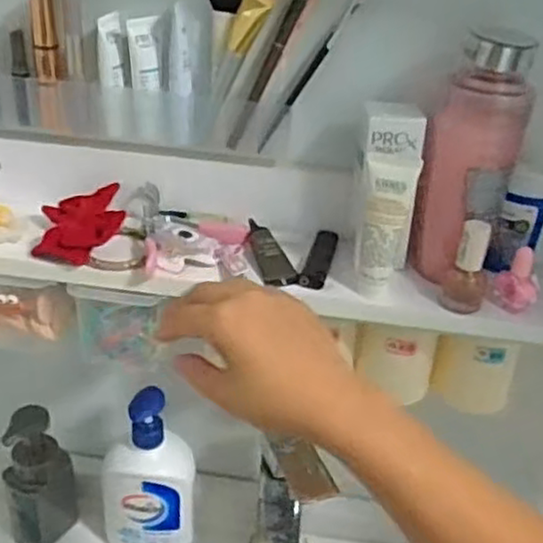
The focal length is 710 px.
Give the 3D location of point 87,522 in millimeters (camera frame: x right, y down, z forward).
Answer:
(-194, 264, 755)

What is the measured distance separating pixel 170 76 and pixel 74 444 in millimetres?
394

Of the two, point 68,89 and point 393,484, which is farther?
point 68,89

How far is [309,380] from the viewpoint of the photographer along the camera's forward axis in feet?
1.20

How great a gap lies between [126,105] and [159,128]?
0.102 ft

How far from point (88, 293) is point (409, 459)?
301mm

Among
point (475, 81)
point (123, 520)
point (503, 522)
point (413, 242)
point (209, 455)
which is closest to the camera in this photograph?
point (503, 522)

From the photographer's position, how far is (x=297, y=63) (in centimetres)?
54.1

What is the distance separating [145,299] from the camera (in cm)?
54.6

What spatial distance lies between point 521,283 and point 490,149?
0.327 feet

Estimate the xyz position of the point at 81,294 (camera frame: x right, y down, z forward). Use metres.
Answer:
(-0.147, 0.018, 0.550)

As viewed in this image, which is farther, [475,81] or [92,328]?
[92,328]

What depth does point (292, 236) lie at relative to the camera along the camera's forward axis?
0.59 meters

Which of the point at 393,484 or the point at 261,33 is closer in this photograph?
the point at 393,484

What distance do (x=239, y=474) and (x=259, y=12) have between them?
0.48 m

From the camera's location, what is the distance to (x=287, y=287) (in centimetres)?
53.3

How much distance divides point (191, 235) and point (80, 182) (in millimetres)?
132

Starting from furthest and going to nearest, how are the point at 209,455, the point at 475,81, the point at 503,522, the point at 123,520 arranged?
the point at 209,455 → the point at 123,520 → the point at 475,81 → the point at 503,522

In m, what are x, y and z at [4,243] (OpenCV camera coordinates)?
(-0.209, -0.022, 0.555)

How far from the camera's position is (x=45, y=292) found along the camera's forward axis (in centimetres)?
57.6

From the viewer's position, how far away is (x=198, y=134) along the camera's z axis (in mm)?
565

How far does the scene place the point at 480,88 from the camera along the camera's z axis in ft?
1.60

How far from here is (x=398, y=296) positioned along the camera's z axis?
53.1 centimetres
